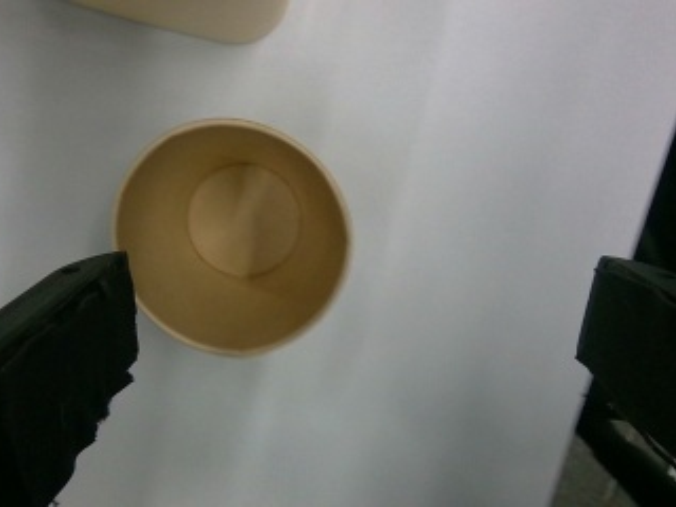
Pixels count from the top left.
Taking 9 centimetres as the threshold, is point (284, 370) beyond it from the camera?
Yes.
